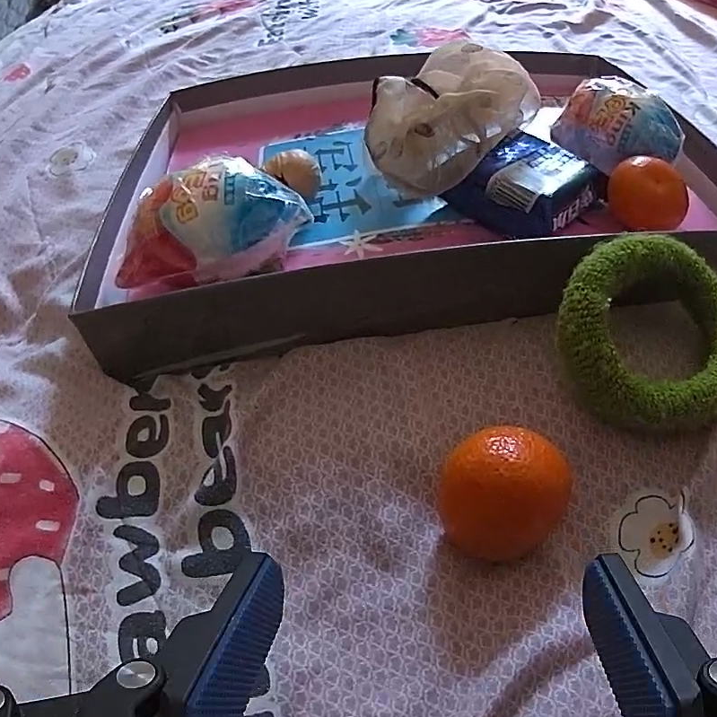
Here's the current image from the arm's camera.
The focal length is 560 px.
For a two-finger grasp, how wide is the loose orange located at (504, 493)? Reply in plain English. Maybe 0.039 m.
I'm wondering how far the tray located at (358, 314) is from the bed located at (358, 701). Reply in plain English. It's about 0.127 m.
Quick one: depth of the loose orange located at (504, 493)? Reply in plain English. That's 0.147 m.
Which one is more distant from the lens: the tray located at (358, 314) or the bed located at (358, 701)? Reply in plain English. The tray, I'd say.
